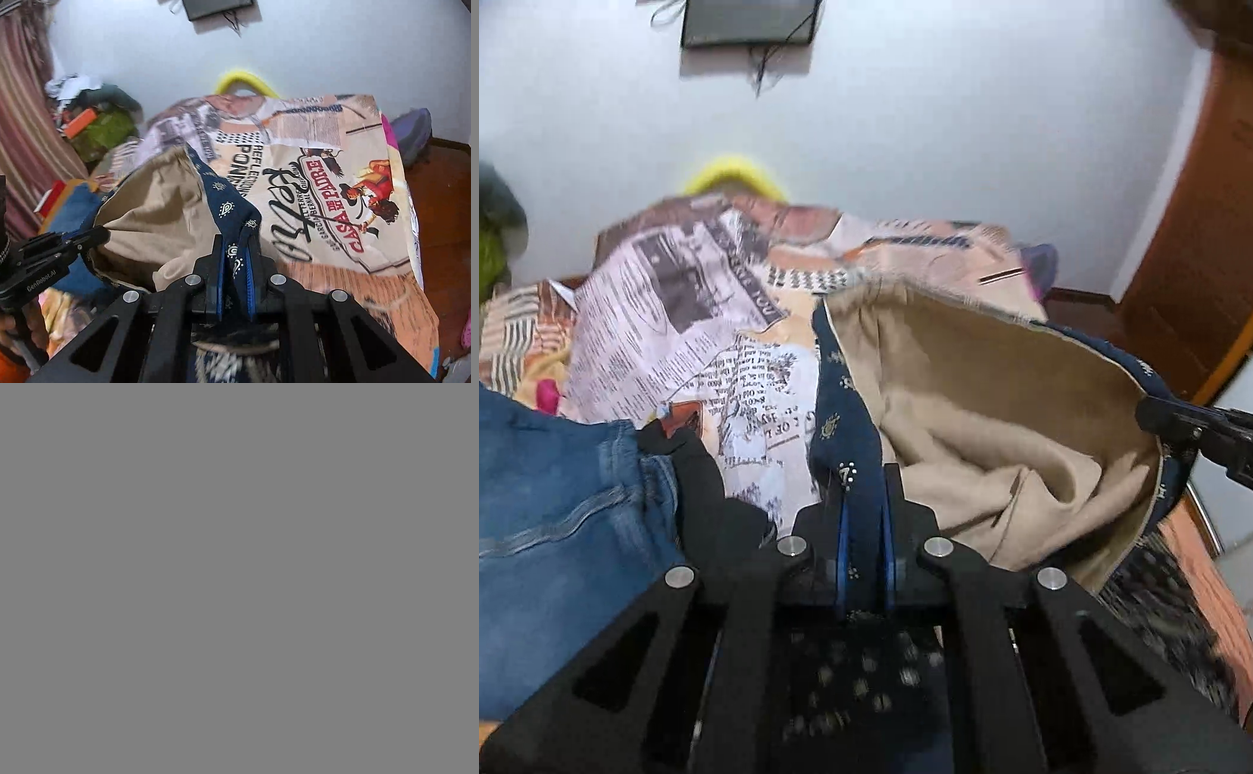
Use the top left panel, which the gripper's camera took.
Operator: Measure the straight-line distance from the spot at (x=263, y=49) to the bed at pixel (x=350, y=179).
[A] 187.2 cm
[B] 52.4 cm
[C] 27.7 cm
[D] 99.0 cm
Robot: D
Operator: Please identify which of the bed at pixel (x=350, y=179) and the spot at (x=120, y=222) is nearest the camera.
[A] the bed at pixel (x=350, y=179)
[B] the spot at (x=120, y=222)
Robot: B
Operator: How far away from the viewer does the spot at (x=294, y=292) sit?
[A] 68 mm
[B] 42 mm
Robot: A
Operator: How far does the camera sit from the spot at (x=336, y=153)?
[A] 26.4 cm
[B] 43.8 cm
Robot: B
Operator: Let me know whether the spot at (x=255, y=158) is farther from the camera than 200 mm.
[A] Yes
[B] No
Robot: A
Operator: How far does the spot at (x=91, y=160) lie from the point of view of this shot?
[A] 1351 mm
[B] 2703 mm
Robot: A
